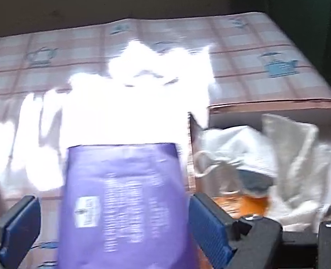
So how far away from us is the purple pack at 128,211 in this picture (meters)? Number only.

0.249

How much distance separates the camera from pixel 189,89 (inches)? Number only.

19.0

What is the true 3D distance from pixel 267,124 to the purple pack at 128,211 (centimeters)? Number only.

13.4

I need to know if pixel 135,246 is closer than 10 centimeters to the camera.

No.

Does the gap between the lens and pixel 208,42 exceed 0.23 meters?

Yes.

